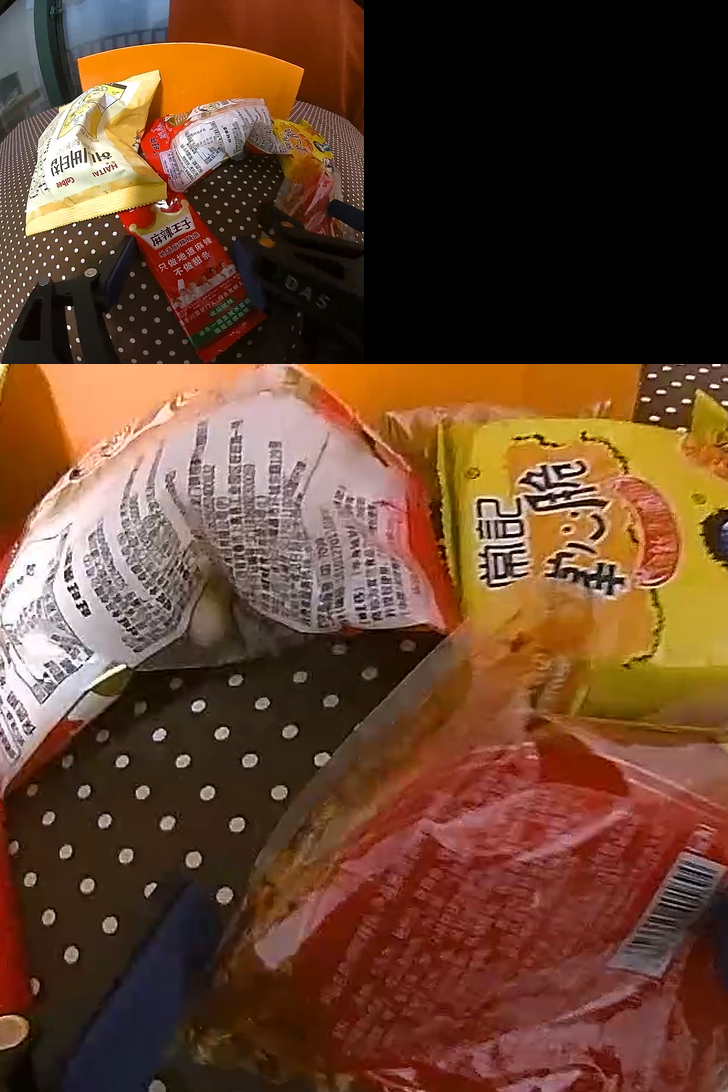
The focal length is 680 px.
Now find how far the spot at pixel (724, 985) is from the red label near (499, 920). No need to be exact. Roughly 4 cm in a straight line.
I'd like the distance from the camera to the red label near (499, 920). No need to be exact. Somewhere near 10 cm.
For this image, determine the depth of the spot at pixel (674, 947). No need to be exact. Around 9 cm.
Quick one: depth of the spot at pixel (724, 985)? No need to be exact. Roughly 9 cm from the viewpoint.
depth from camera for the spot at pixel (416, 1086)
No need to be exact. 10 cm, roughly.
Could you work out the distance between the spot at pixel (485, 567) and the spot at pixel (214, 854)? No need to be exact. Estimated: 8 cm.
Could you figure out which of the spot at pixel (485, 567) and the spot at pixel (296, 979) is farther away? The spot at pixel (485, 567) is further away.
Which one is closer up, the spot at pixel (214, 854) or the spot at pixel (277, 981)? The spot at pixel (277, 981), I think.
